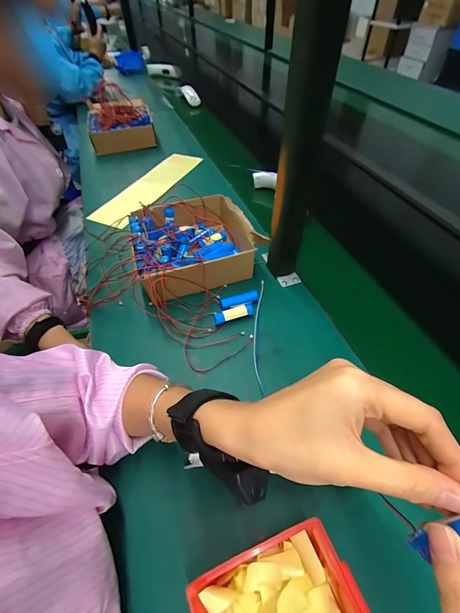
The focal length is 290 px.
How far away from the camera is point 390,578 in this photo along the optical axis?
26.8 centimetres

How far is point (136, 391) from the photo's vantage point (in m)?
0.298

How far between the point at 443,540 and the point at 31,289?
1.970 feet

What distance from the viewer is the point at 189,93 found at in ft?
3.975

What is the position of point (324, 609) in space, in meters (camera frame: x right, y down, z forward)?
(0.084, 0.270, 0.258)

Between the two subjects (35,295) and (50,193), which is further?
(50,193)

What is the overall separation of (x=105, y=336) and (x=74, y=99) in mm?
1088

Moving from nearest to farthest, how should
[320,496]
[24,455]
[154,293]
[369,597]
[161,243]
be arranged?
[24,455], [369,597], [320,496], [154,293], [161,243]

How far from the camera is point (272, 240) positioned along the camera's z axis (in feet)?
1.716

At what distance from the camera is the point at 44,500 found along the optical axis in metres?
0.196

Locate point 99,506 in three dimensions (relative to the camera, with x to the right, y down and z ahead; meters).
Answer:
(-0.111, 0.170, 0.247)

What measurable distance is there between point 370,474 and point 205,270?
0.394 m

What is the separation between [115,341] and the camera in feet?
1.636

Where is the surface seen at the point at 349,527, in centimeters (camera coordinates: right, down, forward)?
(12.6, 23.3, 30.6)

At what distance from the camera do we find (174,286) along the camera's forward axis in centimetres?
49.7

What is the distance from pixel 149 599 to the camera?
0.285m

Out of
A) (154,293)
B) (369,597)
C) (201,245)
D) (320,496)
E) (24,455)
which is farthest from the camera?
(201,245)

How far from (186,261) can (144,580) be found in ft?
1.363

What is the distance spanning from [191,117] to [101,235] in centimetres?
93.9

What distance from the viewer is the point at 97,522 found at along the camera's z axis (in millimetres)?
242

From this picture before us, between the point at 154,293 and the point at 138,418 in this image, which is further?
the point at 154,293

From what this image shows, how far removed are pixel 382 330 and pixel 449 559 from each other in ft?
1.469

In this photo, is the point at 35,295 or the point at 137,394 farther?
the point at 35,295
